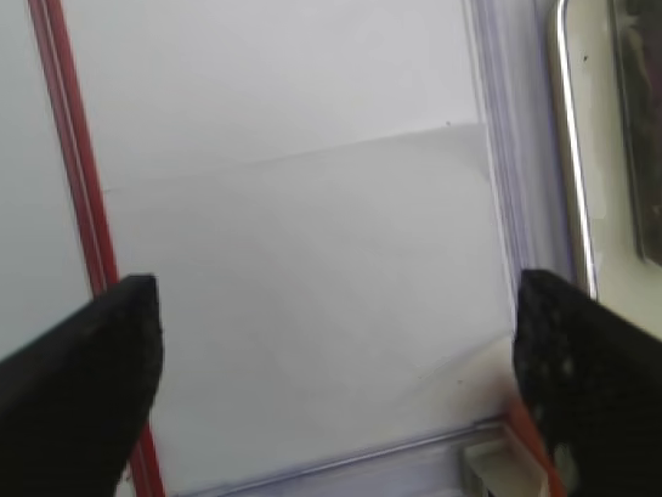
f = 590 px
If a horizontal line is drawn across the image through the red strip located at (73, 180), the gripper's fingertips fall below it.
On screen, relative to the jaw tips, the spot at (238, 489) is lower.
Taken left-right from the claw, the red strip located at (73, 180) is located 9.9 centimeters to the left.
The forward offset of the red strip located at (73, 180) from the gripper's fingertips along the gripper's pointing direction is 10.9 centimeters.
